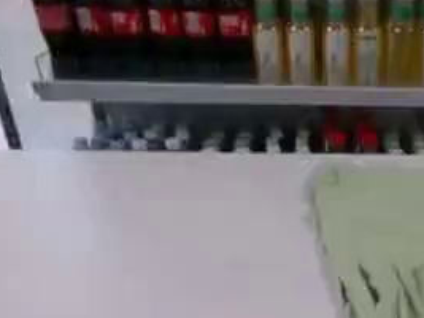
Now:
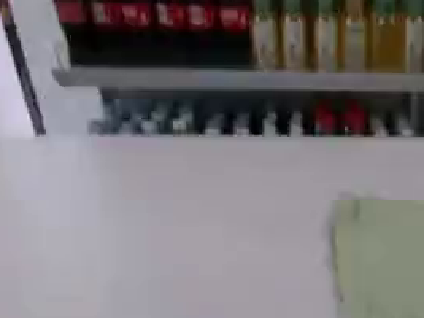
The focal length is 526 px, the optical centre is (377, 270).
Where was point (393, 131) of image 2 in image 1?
[409, 150]
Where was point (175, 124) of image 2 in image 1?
[169, 142]
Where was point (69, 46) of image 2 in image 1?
[51, 56]
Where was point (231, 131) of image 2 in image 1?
[230, 149]
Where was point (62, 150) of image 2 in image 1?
out of view
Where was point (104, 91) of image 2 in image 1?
[94, 110]
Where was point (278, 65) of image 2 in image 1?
[283, 79]
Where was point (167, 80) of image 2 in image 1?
[159, 93]
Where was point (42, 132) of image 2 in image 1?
[18, 151]
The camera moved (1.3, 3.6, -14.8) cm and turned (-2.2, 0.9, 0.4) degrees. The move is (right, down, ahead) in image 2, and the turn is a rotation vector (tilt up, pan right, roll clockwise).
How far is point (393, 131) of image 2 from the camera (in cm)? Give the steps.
Match in image 1: (409, 150)
Lens distortion: small
With the camera's turn undone = (409, 150) rotated by (2.2, -0.9, -0.4) degrees = (400, 128)
Parallax in x = 400 - 393 = 7 px, too small to triangulate
Depth: about 144.8 cm
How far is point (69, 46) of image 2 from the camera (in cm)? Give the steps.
Match in image 1: (51, 56)
Lens distortion: too large to triangulate
Depth: about 121.6 cm
